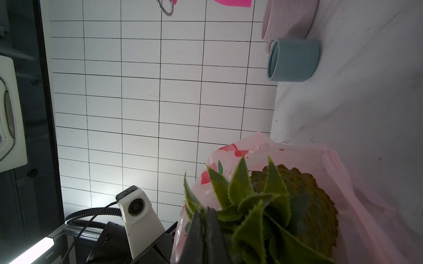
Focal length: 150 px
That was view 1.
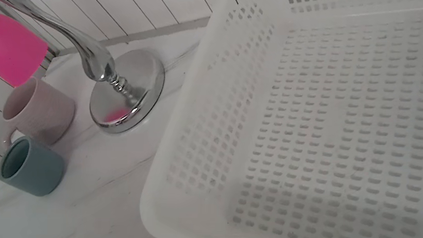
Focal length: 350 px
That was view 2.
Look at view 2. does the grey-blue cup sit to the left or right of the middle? left
